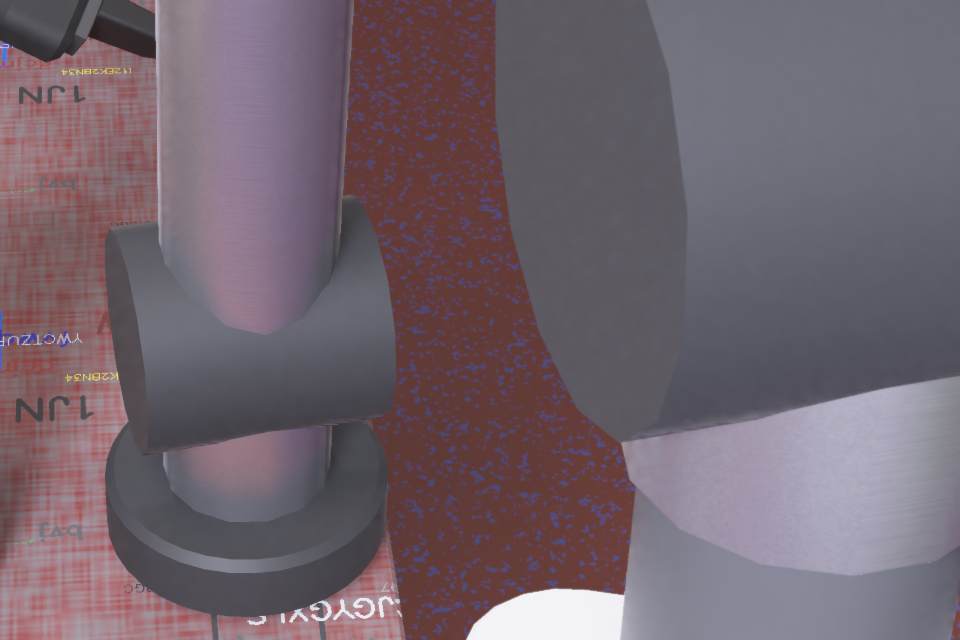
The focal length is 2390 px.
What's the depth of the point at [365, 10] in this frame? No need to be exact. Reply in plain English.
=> Roughly 2973 mm.
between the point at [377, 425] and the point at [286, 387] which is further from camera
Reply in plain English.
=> The point at [377, 425] is the farther one.
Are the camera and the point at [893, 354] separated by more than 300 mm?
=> yes
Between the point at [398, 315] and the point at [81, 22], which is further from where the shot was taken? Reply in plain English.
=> The more distant is the point at [398, 315].
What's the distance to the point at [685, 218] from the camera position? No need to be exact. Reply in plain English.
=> About 353 mm.
